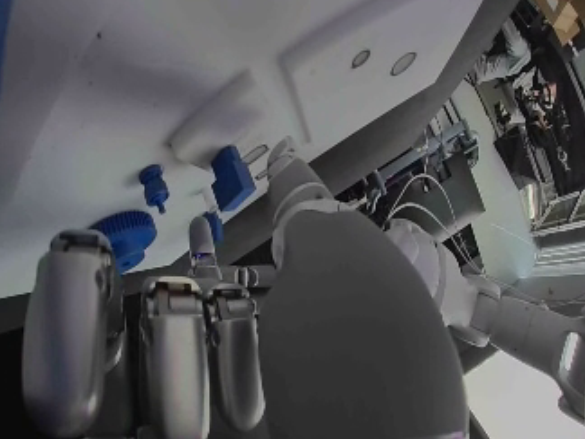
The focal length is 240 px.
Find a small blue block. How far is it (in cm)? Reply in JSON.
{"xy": [235, 183], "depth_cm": 12.7}
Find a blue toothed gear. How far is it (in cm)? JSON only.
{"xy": [130, 232], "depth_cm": 14.7}
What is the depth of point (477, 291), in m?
0.360
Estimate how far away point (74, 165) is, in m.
0.085
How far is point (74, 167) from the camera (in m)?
0.086
